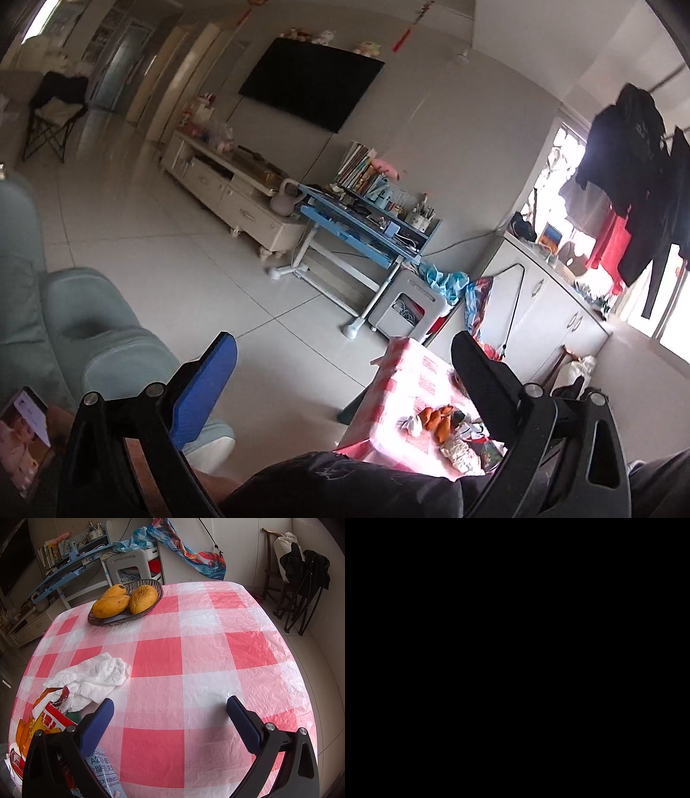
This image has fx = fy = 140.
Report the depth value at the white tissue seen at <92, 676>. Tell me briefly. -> Approximately 14.2 centimetres.
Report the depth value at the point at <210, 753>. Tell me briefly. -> Approximately 8.7 centimetres.
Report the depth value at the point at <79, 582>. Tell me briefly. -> Approximately 100.7 centimetres.
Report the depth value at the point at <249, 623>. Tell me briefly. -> Approximately 16.9 centimetres.
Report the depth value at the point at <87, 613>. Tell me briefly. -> Approximately 24.9 centimetres.
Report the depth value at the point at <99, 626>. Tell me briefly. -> Approximately 20.7 centimetres.
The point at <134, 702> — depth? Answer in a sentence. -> Its depth is about 12.4 centimetres.
